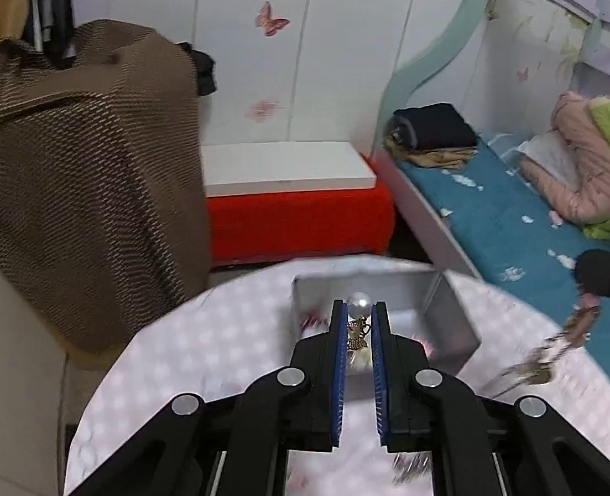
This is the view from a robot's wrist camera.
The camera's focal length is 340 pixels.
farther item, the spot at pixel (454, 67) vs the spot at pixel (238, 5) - the spot at pixel (454, 67)
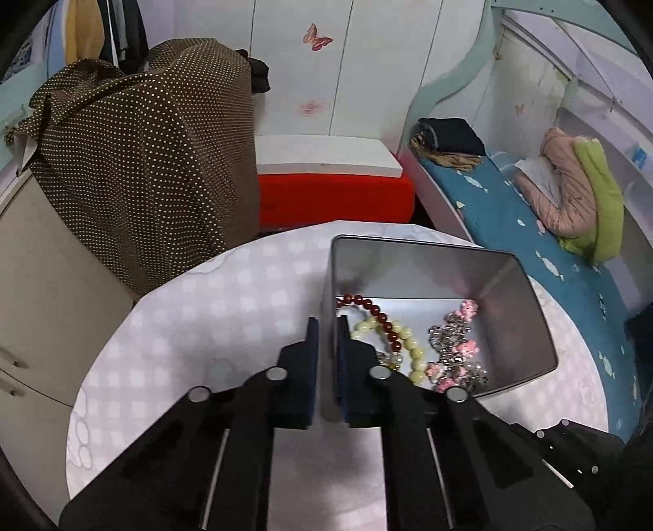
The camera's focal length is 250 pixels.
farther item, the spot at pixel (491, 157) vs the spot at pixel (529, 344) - the spot at pixel (491, 157)
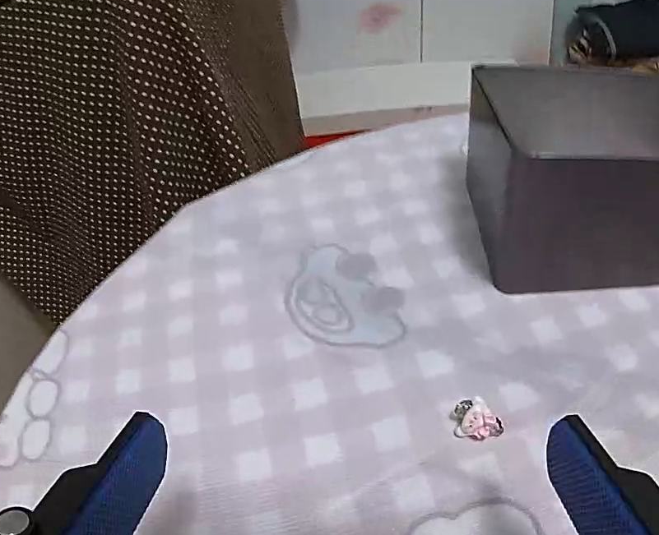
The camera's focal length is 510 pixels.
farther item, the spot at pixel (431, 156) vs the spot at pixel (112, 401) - the spot at pixel (431, 156)
